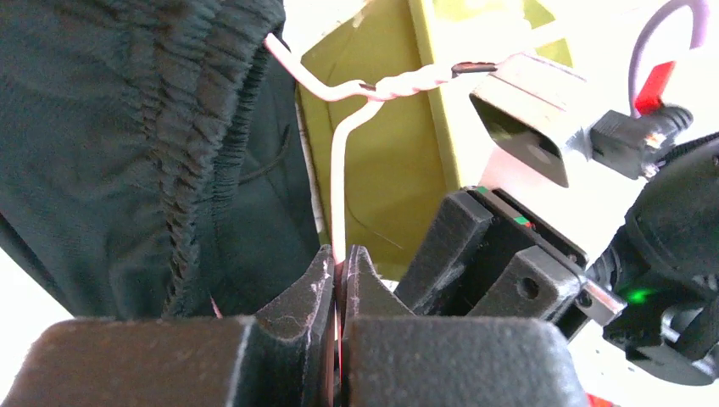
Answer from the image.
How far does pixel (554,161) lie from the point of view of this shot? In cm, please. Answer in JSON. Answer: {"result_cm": 13.0}
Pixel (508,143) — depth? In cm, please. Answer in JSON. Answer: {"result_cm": 14.9}
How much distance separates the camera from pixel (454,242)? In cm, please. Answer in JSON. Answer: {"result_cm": 15.8}
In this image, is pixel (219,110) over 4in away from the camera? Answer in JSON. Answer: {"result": true}
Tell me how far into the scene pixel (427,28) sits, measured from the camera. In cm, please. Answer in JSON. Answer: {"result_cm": 21.9}
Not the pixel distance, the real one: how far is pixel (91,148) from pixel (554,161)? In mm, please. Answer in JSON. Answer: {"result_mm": 256}
